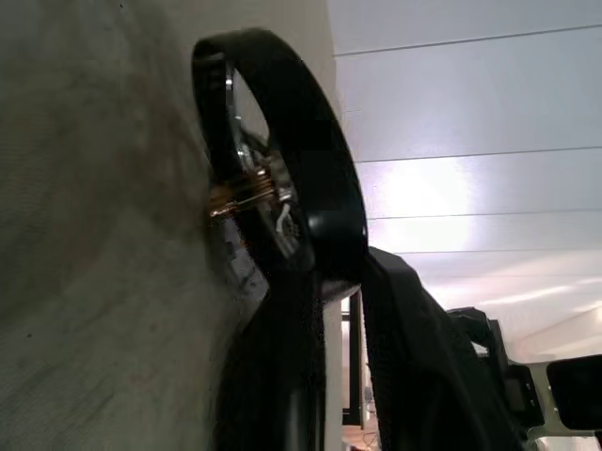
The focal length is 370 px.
In the real scene, the spot at pixel 279,302 and the spot at pixel 357,209 are separated by twenty-nine millimetres, point to point.
The camera sees the spot at pixel 50,256 at a depth of sixty-eight millimetres.
The photo places the spot at pixel 277,47 at a depth of ninety-three millimetres.
The spot at pixel 357,209 is at a depth of eighty-seven millimetres.
The estimated depth of the spot at pixel 418,372 from the camera is sixty millimetres.
The spot at pixel 85,349 sits seventy-two millimetres from the camera.
The spot at pixel 591,427 lies at roughly two hundred twenty-four millimetres from the camera.
Taking depth into account, the spot at pixel 277,47 and the spot at pixel 591,427 are two hundred eighty-four millimetres apart.
